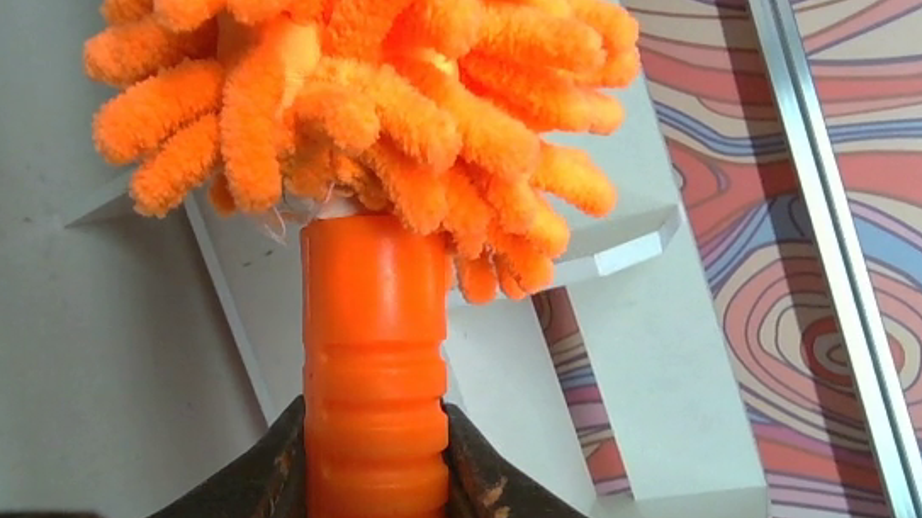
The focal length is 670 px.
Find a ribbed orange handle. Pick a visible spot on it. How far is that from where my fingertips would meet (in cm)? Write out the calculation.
Where the fingertips would meet: pixel (381, 411), depth ≈ 14.9 cm
Ribbed orange handle: pixel (374, 275), depth ≈ 10.2 cm
Forward = object depth - fingertip depth = 10.2 - 14.9 = -4.7 cm
Right of the fingertips ≈ -0.1 cm
Down from the fingertips ≈ -2.6 cm
Distance = √(forward² + right² + down²) = √((-4.7)² + (-0.1)² + (-2.6)²) = 5.4 cm
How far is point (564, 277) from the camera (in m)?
0.307
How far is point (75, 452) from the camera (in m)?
0.430
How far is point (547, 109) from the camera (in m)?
0.100
